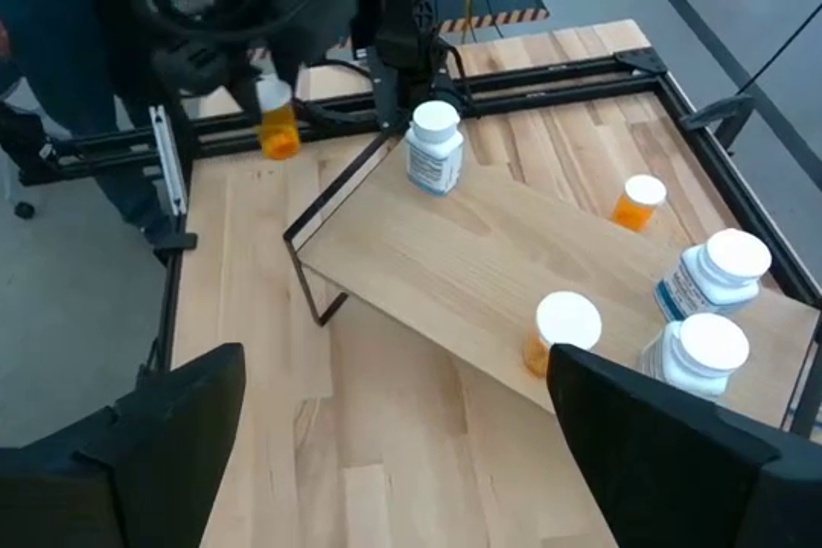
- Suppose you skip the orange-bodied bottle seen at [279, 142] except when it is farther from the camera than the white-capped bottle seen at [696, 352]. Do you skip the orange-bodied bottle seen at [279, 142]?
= no
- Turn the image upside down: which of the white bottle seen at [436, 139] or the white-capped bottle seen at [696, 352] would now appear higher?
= the white-capped bottle
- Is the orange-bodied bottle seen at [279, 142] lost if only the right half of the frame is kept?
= yes
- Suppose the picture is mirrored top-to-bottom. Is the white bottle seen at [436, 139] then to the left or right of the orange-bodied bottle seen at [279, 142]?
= right
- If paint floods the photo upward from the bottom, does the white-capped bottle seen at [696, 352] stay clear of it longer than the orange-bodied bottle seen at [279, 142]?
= no
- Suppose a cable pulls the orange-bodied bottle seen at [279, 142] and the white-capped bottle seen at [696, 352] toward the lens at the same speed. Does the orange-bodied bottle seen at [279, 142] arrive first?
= no
